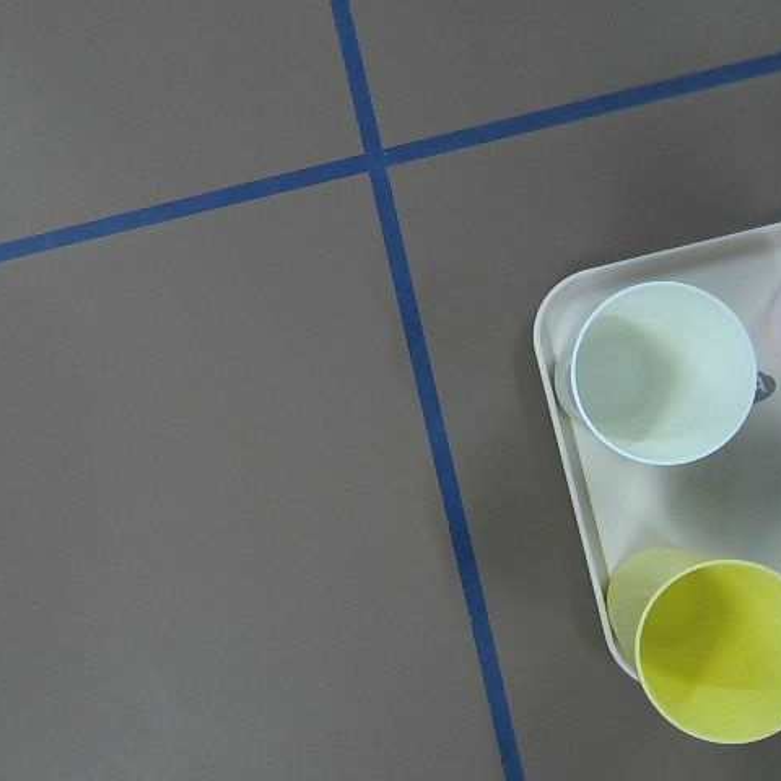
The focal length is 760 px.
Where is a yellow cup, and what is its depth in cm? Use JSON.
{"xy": [729, 648], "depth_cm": 36.2}
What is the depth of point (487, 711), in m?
0.402
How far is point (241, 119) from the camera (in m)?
0.418
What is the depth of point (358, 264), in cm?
41.1
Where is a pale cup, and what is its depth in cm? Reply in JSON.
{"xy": [664, 371], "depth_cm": 39.6}
